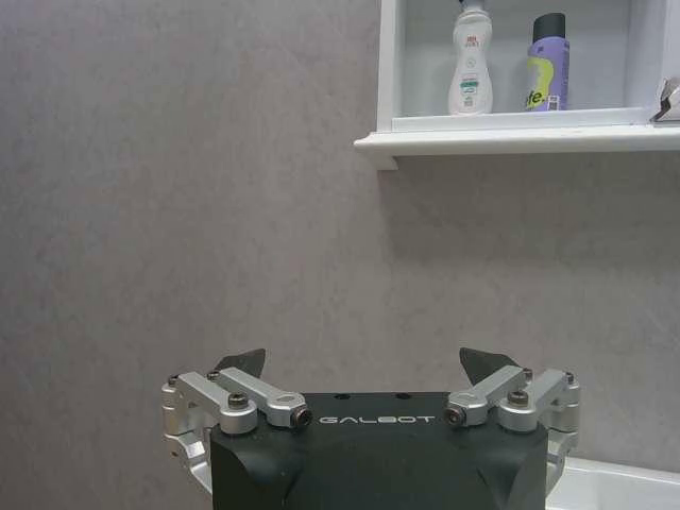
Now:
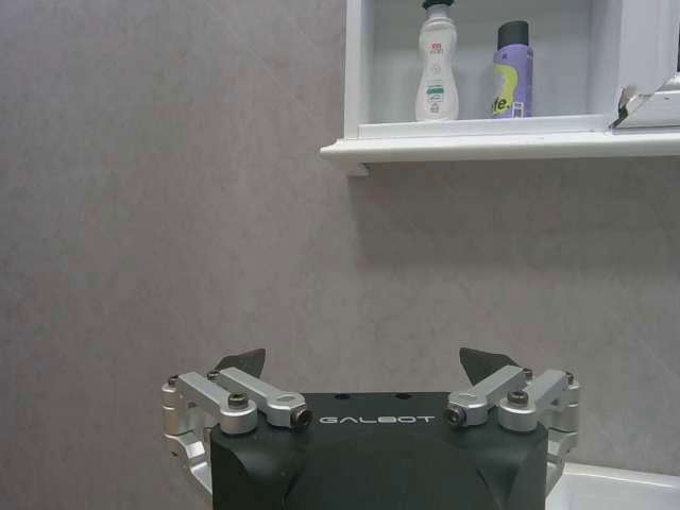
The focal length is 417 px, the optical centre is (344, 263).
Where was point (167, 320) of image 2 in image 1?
[195, 311]
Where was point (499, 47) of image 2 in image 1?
[535, 40]
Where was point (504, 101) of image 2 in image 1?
[539, 94]
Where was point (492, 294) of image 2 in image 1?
[522, 290]
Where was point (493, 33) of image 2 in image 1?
[528, 26]
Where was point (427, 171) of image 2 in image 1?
[458, 166]
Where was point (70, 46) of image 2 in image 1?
[104, 42]
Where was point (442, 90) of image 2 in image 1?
[476, 84]
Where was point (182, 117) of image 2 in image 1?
[212, 111]
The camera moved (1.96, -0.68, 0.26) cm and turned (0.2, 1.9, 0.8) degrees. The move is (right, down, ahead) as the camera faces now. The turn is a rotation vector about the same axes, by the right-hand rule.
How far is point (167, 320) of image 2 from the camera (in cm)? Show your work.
Match in image 1: (195, 311)
Lens distortion: small
With the camera's turn undone = (195, 311) rotated by (-0.2, -1.9, -0.8) degrees = (180, 315)
Disparity in x = 180 − 167 = 13 px
Pixels from centre = 180 − 344 = -164 px
Depth = (focal length × move right − pixels from centre × move ahead) / disparity = (417 × 1.96 − (-164) × 0.26) / 13 = (817.32 − (-42.64)) / 13 = 859.96 / 13 = 66.2 cm
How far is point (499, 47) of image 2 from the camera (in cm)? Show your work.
Match in image 1: (535, 40)
Lens distortion: small
With the camera's turn undone = (535, 40) rotated by (-0.2, -1.9, -0.8) degrees = (515, 43)
Disparity in x = 515 − 499 = 16 px
Pixels from centre = 515 − 344 = 171 px
Depth = (focal length × move right − pixels from centre × move ahead) / disparity = (417 × 1.96 − 171 × 0.26) / 16 = (817.32 − 44.46) / 16 = 772.86 / 16 = 48.3 cm
